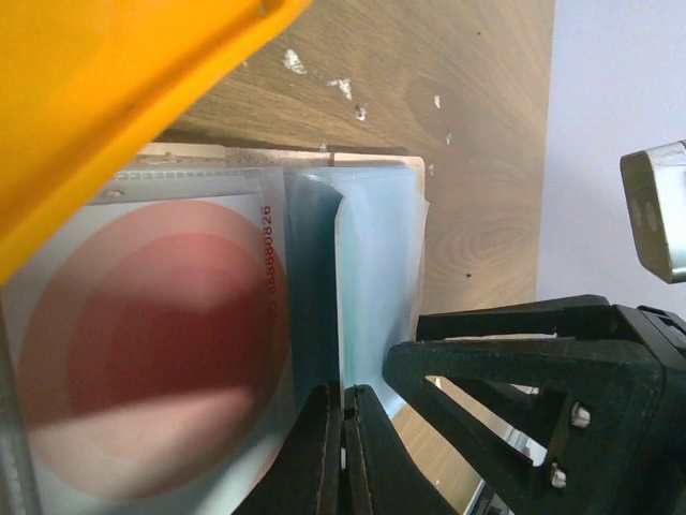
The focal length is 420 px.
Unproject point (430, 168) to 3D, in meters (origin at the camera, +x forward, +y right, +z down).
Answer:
(0.195, 0.041, -0.043)

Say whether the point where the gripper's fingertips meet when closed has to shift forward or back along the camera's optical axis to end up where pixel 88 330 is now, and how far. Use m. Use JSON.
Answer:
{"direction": "back", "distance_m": 0.024}

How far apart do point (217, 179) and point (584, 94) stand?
53.7 centimetres

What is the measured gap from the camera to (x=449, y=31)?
0.663 feet

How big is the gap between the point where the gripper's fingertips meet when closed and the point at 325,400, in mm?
14

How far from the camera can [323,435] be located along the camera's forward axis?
7.0cm

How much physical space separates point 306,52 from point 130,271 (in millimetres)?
76

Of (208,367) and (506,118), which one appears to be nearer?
(208,367)

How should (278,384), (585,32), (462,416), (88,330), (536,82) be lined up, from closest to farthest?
1. (88,330)
2. (278,384)
3. (462,416)
4. (536,82)
5. (585,32)

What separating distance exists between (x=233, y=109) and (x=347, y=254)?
0.05 m

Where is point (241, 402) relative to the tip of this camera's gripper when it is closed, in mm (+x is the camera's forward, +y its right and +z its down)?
(6, -25, 0)

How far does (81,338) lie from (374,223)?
9.1cm

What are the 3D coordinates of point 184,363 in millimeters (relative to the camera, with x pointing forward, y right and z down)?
(87, -32, 21)

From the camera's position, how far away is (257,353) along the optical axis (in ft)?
0.34

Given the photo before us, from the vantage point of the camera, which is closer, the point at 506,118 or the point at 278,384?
the point at 278,384

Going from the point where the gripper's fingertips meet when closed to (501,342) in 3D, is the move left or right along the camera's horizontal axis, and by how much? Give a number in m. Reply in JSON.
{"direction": "right", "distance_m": 0.051}

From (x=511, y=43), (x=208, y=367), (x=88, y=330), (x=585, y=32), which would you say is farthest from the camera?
(x=585, y=32)

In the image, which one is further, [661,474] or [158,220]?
[661,474]

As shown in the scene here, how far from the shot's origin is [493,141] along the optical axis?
0.28 meters

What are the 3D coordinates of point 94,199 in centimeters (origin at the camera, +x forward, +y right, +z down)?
(7.1, -4.2, -1.1)

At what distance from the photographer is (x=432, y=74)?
0.619 feet

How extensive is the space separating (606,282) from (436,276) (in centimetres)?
39.6

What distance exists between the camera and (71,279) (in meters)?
0.07

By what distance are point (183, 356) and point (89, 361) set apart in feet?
0.06

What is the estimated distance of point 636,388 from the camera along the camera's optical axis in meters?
0.11

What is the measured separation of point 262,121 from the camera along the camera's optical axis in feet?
0.34

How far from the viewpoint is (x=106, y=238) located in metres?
0.07
